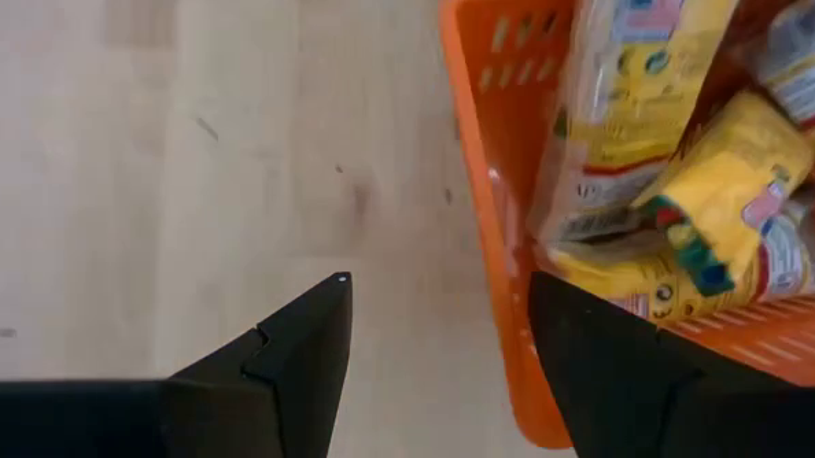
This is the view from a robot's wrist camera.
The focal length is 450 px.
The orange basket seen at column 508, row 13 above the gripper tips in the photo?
Yes.
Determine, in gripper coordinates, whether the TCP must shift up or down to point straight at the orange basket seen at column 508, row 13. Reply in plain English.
Move the gripper up.
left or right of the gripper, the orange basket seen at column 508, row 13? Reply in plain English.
My answer: right.
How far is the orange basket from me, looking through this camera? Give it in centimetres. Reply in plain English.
11.3 cm from the camera.
